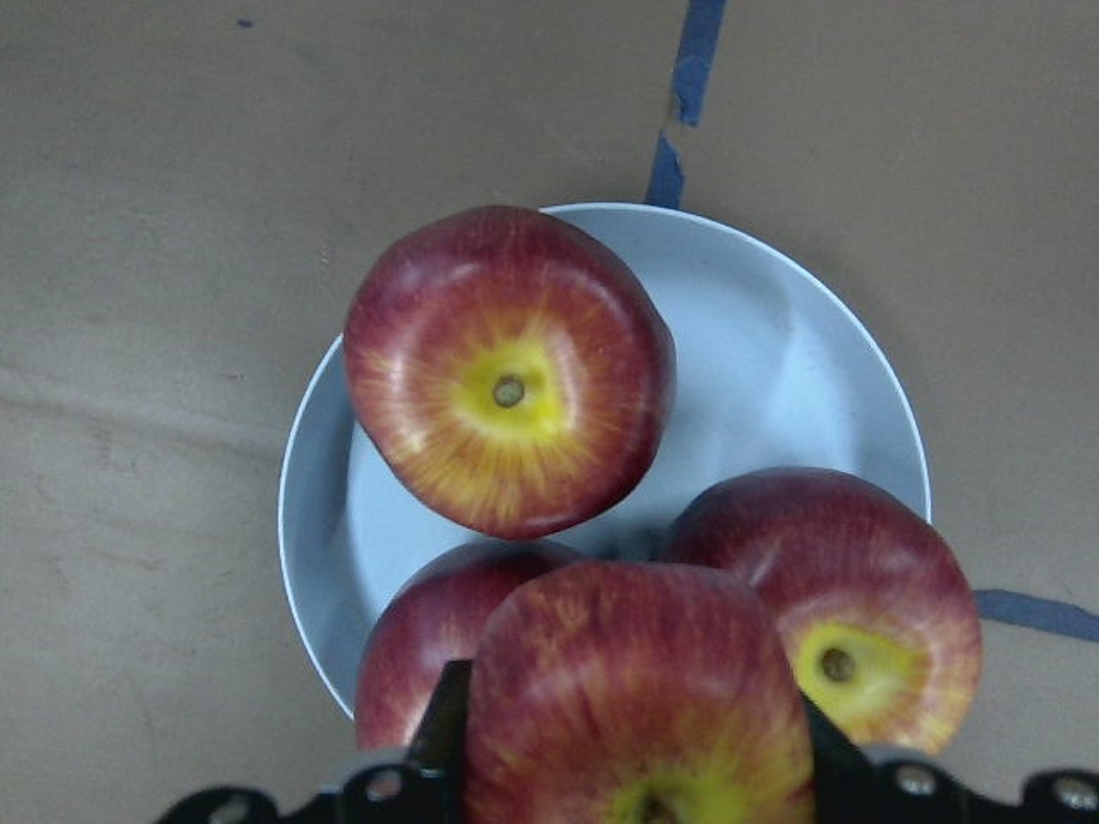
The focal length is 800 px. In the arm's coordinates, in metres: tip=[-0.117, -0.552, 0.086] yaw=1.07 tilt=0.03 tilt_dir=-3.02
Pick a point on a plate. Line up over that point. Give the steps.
Plate: at (787, 381)
Spot straight below the gripper: (600, 582)
Error right in the image: about 0.055 m
Error up in the image: about 0.061 m
Image right, in the arm's axes = (cos(yaw), sin(yaw)) = (cos(1.07), sin(1.07)) = (0.480, 0.877)
Image up, in the arm's axes = (-sin(yaw), cos(yaw)) = (-0.877, 0.480)
Move = error right * image right + error up * image up = 0.055 * (0.480, 0.877) + 0.061 * (-0.877, 0.480) = (-0.027, 0.078) m
Goal = tip + move = (-0.117, -0.552) + (-0.027, 0.078) = (-0.144, -0.474) m
Length of the move = sqrt((-0.027)^2 + 0.078^2) = 0.083 m
Lined up already (within 0.02 m)? 0.083 >= 0.02, so no
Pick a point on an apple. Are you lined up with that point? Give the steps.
Apple: at (509, 351)
Spot straight below the gripper: (600, 582)
Error right in the image: about -0.020 m
Error up in the image: about 0.071 m
Image right, in the arm's axes = (cos(yaw), sin(yaw)) = (cos(1.07), sin(1.07)) = (0.480, 0.877)
Image up, in the arm's axes = (-sin(yaw), cos(yaw)) = (-0.877, 0.480)
Move = error right * image right + error up * image up = -0.020 * (0.480, 0.877) + 0.071 * (-0.877, 0.480) = (-0.072, 0.017) m
Goal = tip + move = (-0.117, -0.552) + (-0.072, 0.017) = (-0.189, -0.535) m
Length of the move = sqrt((-0.072)^2 + 0.017^2) = 0.074 m
Lined up (within 0.02 m)? 0.074 >= 0.02, so no
